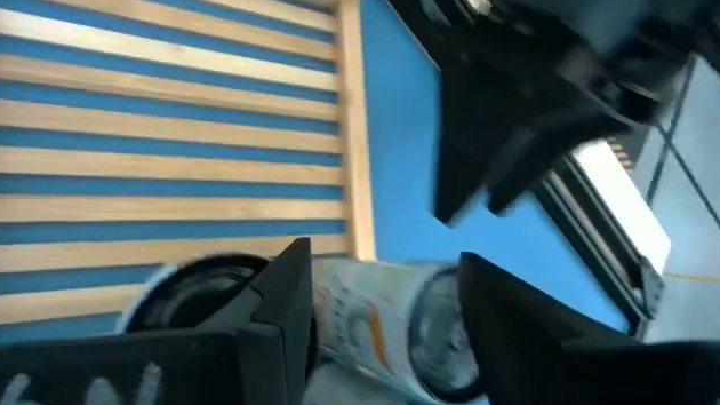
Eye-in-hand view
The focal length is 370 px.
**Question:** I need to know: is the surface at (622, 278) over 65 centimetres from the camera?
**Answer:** no

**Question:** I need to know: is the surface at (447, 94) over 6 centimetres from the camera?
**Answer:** yes

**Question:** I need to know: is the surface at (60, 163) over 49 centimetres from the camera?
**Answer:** no

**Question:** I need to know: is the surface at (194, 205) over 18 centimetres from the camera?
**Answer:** yes

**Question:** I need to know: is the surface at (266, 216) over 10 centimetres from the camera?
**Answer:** yes

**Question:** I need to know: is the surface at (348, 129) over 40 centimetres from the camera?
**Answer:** no

